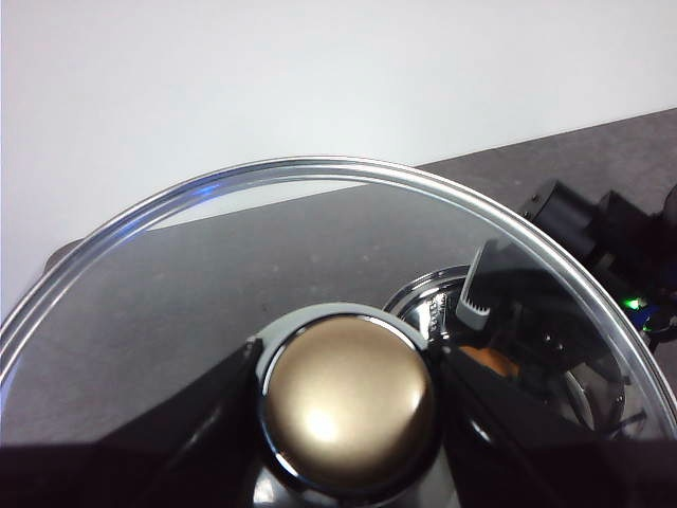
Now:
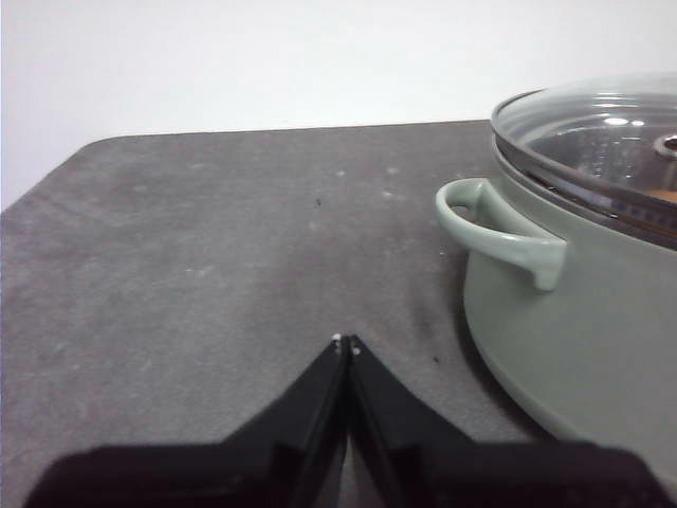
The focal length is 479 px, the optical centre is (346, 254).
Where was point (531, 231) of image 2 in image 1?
hidden
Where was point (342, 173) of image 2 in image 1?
[276, 267]
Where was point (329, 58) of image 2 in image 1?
[247, 156]
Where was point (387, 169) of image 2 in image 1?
[311, 258]
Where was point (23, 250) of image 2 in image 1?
[53, 404]
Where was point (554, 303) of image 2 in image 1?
hidden
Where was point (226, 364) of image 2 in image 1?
hidden
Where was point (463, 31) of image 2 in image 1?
[353, 117]
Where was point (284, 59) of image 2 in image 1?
[208, 163]
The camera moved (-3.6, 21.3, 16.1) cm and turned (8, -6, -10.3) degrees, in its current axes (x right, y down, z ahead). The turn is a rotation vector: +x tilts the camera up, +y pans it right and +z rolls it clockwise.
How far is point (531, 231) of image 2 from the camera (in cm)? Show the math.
Same point in image 1: hidden, so can't triangulate
Depth ≈ 22.0 cm
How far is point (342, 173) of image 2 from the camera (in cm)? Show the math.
Same point in image 1: (276, 267)
Lens distortion: small
Without the rotation = (276, 267) rotated by (-8, 6, 10.3) degrees = (319, 326)
Parallax in y = 326 - 173 = 153 px
Pixels from centre = 326 - 254 = 72 px
Depth = (focal length * move down - pixels from centre * move ahead) / parallax = (479 * 21.3 - 72 * 16.1) / 153 = (10202.7 - 1159.2) / 153 = 9043.5 / 153 = 59.1 cm
